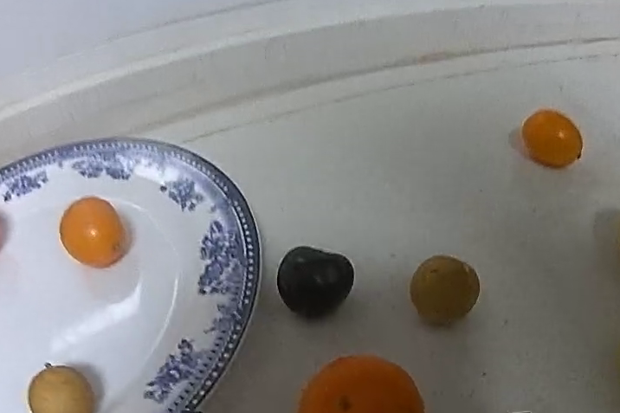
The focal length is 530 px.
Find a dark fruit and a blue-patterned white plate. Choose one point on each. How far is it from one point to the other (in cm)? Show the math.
Dark fruit: pixel (311, 280), depth ≈ 21.0 cm
Blue-patterned white plate: pixel (152, 327), depth ≈ 21.2 cm
Gap across the image ≈ 7.0 cm
Depth gap = 21.2 - 21.0 = 0.2 cm
Straight-line distance = sqrt(gap across the image^2 + depth gap^2) = sqrt(7.0^2 + 0.2^2) = 7.0 cm
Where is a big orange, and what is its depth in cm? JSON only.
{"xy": [359, 409], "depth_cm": 16.0}
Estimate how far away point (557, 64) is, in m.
0.41
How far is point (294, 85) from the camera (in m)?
0.35
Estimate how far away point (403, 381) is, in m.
0.17
